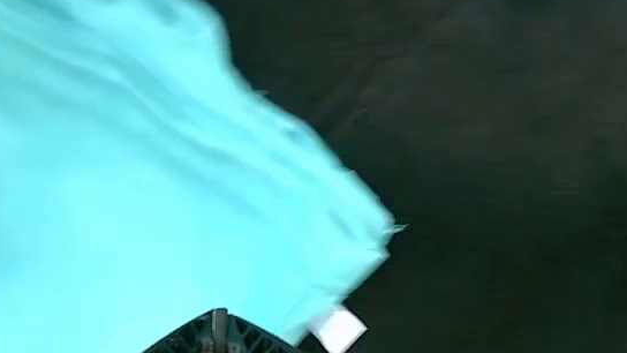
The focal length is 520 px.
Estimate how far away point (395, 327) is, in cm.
19.1
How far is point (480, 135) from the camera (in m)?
0.174
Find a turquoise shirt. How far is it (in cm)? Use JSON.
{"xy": [111, 180], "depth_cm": 18.6}
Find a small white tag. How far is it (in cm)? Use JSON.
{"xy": [339, 329], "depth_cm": 19.3}
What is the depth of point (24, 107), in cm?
18.3
